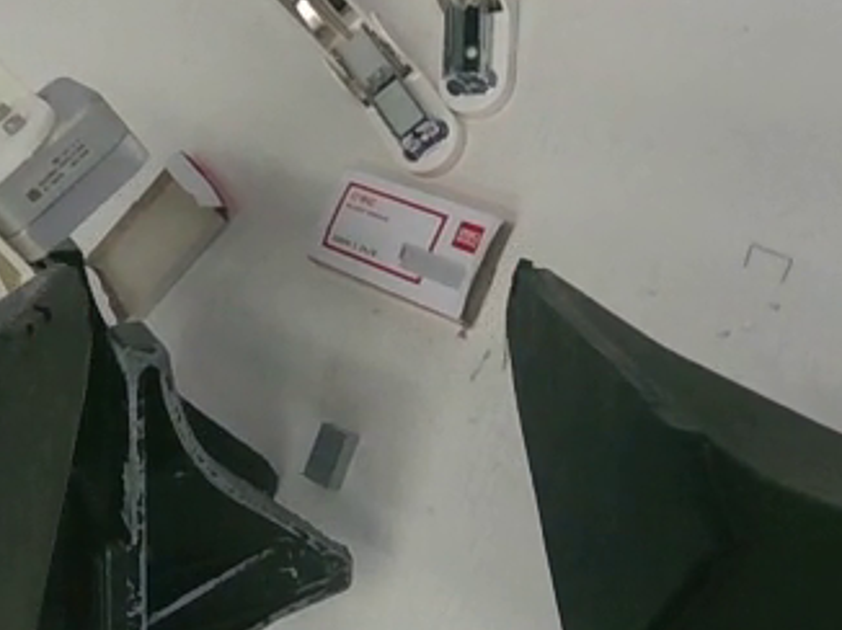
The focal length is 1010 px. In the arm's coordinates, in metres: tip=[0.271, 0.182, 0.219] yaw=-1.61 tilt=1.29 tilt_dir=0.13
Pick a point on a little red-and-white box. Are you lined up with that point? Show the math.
Little red-and-white box: at (411, 241)
Where the gripper would land if lowered vertically: (630, 423)
Offset right in the picture ≈ -0.066 m
Offset up in the picture ≈ 0.065 m
Picture right, in the arm's axes = (cos(yaw), sin(yaw)) = (cos(-1.61), sin(-1.61)) = (-0.039, -0.999)
Picture up, in the arm's axes = (-sin(yaw), cos(yaw)) = (0.999, -0.039)
Move = offset right · picture right + offset up · picture up = -0.066 · (-0.039, -0.999) + 0.065 · (0.999, -0.039) = (0.068, 0.063) m
Target = tip + move = (0.271, 0.182) + (0.068, 0.063) = (0.339, 0.245) m
Length of the move = √(0.068² + 0.063²) = 0.093 m
Lined up (within 0.02 m)? 0.093 ≥ 0.02, so no
